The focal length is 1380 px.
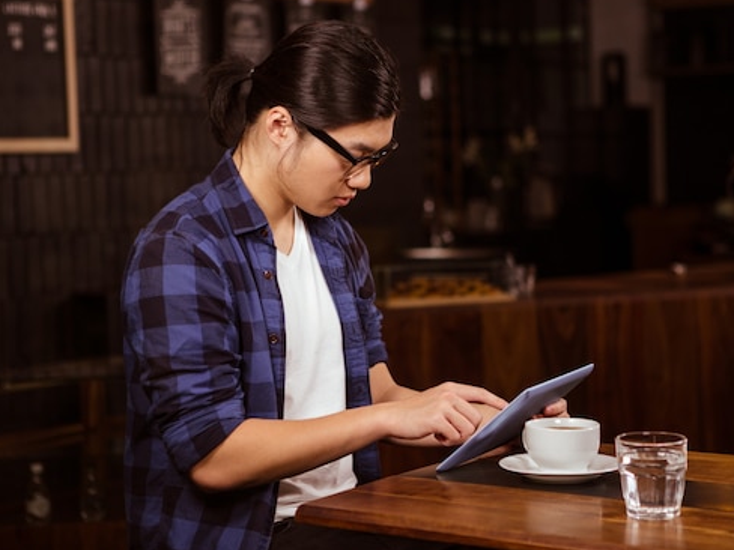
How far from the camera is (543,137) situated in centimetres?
1011

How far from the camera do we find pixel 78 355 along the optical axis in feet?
19.2

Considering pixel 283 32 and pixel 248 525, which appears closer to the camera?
pixel 248 525

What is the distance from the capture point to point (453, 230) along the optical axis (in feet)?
29.0

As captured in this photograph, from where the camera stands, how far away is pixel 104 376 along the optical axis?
3924mm

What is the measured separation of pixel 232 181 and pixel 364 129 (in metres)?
0.26

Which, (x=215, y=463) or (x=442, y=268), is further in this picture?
(x=442, y=268)

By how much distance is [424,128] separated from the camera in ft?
30.4

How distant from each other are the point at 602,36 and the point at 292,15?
428cm

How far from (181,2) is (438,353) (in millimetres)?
2894

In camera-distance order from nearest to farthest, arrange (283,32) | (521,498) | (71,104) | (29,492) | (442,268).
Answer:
(521,498) < (29,492) < (442,268) < (71,104) < (283,32)

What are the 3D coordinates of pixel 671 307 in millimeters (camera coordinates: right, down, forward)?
(956, 102, 4330)

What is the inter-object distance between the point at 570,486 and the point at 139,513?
0.74 m

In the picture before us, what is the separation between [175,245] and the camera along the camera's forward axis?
2.27 metres

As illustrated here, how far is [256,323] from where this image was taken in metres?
2.35

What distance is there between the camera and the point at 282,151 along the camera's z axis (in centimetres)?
241

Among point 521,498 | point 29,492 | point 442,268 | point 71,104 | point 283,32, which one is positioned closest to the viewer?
point 521,498

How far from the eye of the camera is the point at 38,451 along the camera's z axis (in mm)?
3765

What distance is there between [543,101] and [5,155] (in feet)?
17.4

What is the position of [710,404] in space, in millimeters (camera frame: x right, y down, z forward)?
(1087, 411, 4363)

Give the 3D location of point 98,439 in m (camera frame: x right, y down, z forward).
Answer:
(-0.75, 0.46, 3.84)

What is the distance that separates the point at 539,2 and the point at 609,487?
27.2 feet
